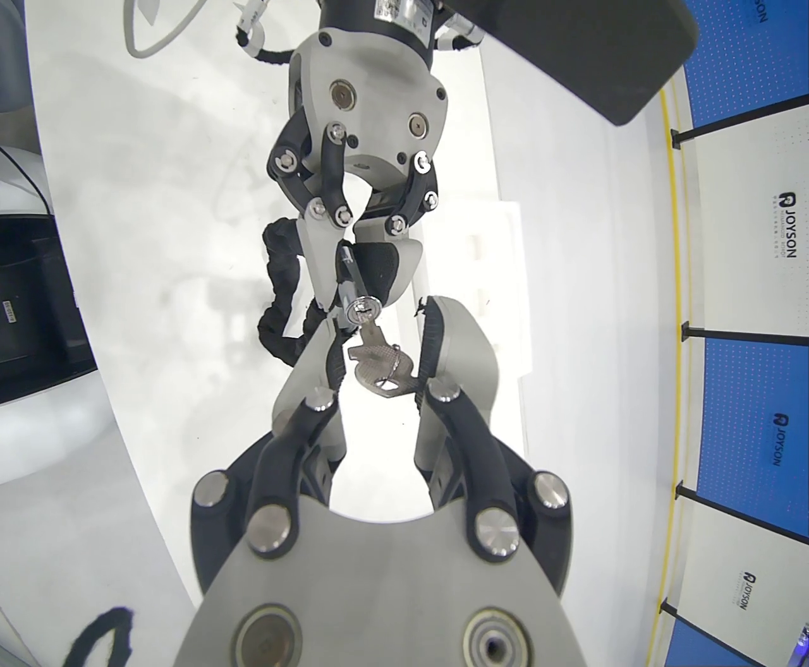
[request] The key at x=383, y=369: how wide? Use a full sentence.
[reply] The real-world width of the key at x=383, y=369 is close to 2.9 cm.
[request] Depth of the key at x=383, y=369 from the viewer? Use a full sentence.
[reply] The depth of the key at x=383, y=369 is 12.4 cm.
